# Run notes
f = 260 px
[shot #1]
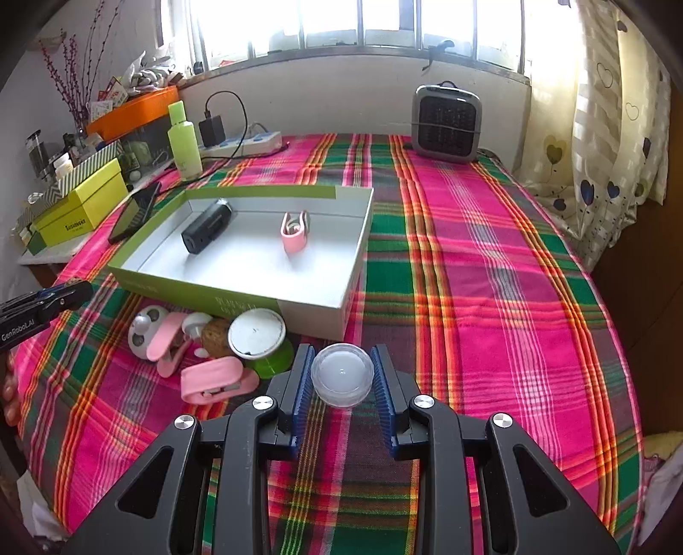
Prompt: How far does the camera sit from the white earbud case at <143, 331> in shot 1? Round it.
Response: about 16 centimeters

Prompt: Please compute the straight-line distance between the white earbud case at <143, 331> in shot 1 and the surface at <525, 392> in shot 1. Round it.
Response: about 27 centimeters

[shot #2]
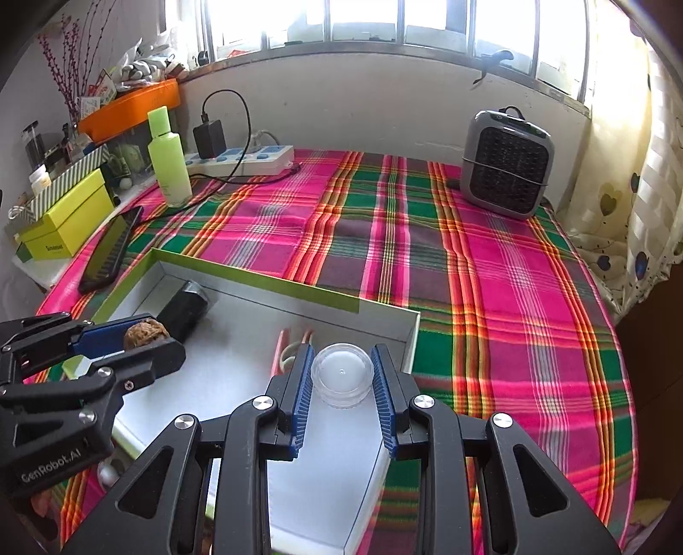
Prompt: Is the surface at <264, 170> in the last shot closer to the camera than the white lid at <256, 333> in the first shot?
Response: no

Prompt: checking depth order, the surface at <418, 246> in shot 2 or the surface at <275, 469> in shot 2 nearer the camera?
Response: the surface at <275, 469> in shot 2

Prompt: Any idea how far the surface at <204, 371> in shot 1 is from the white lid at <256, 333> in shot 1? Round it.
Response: about 4 centimeters

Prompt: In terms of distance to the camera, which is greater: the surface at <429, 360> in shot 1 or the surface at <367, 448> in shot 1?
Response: the surface at <429, 360> in shot 1

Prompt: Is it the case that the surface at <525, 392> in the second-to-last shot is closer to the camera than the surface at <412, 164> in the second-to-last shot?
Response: yes

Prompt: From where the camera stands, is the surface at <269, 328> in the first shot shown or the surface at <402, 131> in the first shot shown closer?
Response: the surface at <269, 328> in the first shot shown

